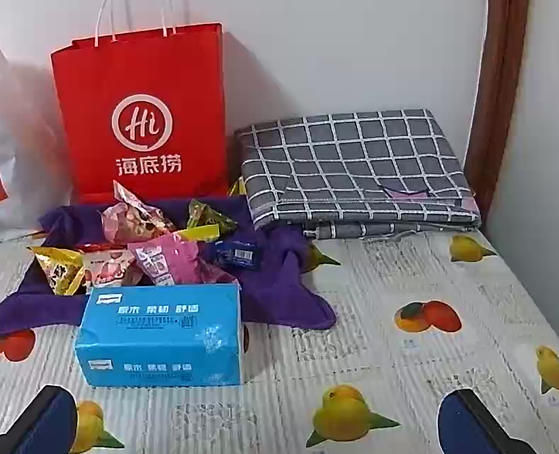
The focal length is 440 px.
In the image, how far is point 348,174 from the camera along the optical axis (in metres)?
0.652

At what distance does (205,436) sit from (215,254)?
0.245 metres

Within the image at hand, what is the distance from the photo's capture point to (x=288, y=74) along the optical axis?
682 millimetres

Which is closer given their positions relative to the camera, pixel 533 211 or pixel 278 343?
pixel 278 343

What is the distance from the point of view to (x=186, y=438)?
34.3cm

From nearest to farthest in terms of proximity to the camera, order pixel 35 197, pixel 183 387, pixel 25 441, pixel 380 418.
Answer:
pixel 25 441
pixel 380 418
pixel 183 387
pixel 35 197

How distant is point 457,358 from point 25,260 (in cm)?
58.2

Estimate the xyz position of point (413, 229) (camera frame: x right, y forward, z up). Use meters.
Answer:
(0.194, 0.613, -0.002)

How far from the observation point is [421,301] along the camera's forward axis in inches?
19.74

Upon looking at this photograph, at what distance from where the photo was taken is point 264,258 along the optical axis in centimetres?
55.3

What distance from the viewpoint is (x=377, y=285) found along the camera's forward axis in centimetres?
52.6

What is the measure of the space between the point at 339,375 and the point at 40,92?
0.623 metres

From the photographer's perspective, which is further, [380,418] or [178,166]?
[178,166]

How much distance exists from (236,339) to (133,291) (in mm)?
124

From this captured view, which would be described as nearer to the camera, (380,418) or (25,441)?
(25,441)

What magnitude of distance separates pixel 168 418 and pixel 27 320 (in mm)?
222

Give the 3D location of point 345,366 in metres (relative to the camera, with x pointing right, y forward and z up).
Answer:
(0.067, 0.417, -0.138)

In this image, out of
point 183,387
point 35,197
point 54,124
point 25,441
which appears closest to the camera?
point 25,441

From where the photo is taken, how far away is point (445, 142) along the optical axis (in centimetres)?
70.6

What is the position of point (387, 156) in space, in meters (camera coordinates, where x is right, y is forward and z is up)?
(0.176, 0.690, 0.115)

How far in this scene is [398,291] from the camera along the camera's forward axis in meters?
0.517

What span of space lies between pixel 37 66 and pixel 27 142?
15.2 centimetres

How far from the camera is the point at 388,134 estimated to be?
27.79 inches
